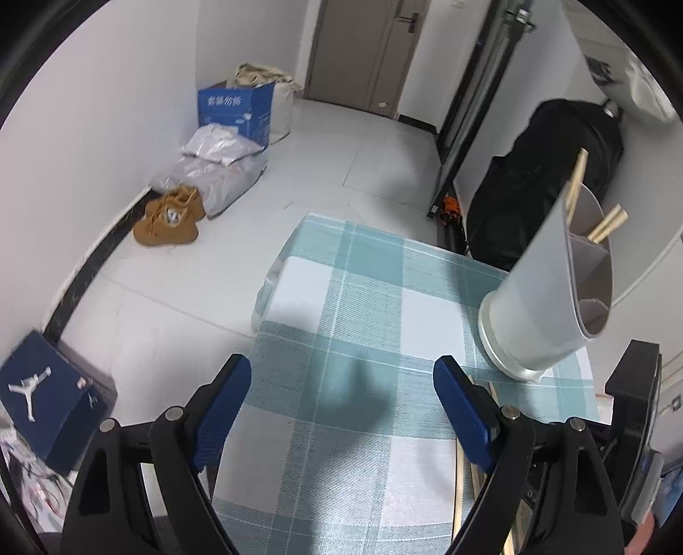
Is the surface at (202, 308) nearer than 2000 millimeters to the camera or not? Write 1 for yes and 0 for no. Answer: 1
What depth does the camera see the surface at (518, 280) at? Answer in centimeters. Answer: Roughly 19 centimeters.
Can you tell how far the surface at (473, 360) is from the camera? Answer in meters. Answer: Roughly 0.22 meters.
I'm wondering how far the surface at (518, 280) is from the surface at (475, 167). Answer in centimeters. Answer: Roughly 105 centimeters.
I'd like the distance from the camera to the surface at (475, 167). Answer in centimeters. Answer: Roughly 97 centimeters.
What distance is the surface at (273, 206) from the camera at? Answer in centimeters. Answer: Roughly 92 centimeters.
